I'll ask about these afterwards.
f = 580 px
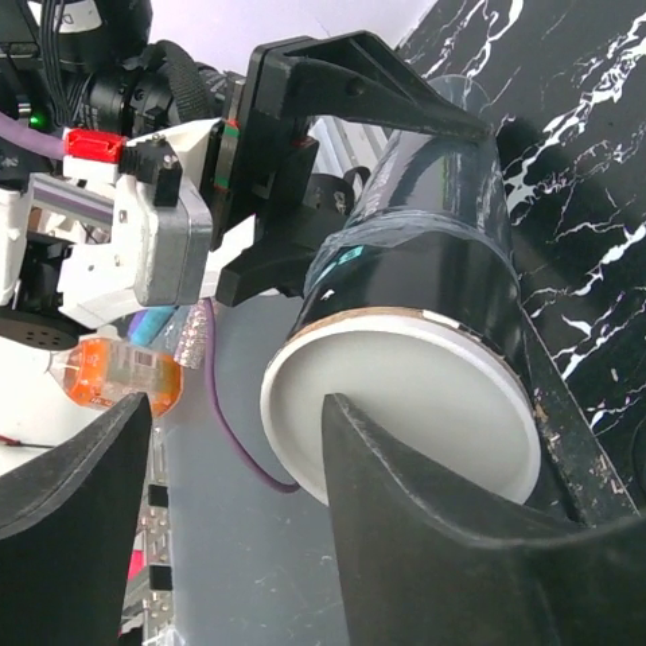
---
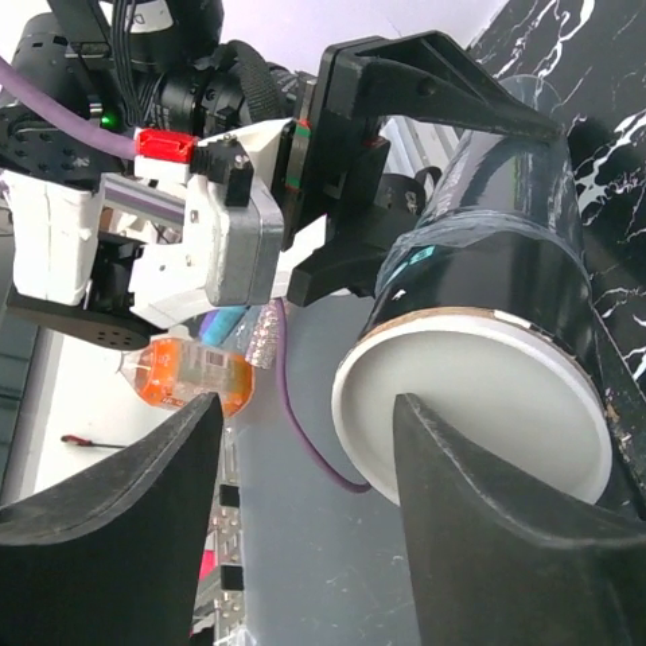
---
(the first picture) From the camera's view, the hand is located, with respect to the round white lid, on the left.
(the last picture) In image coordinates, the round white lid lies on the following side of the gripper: right.
